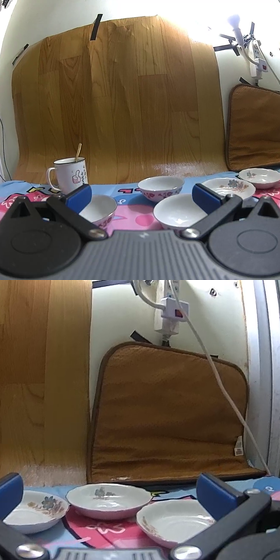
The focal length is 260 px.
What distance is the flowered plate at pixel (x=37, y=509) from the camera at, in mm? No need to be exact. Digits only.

324

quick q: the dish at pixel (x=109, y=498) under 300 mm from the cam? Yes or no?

no

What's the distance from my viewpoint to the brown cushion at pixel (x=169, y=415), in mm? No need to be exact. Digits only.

570

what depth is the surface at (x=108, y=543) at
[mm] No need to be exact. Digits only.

260

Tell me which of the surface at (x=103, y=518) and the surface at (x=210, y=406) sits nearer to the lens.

surface at (x=103, y=518)

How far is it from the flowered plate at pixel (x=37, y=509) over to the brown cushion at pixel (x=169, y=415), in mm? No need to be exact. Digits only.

343

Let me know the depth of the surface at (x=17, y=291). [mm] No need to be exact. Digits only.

459

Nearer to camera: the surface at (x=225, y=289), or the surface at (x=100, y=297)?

surface at (x=100, y=297)

